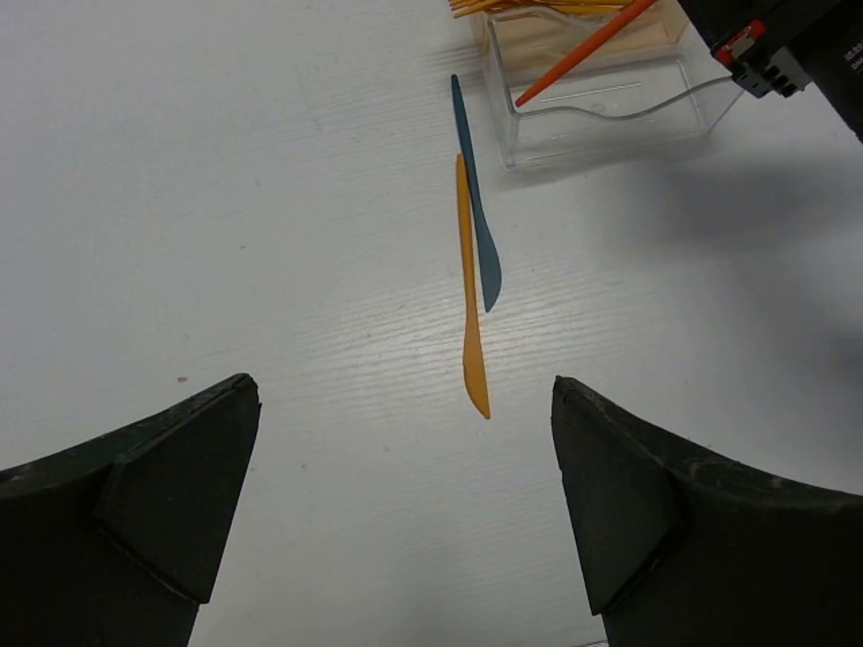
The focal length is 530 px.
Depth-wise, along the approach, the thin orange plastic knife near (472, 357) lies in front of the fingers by 4.9 in.
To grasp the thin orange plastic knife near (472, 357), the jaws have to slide right.
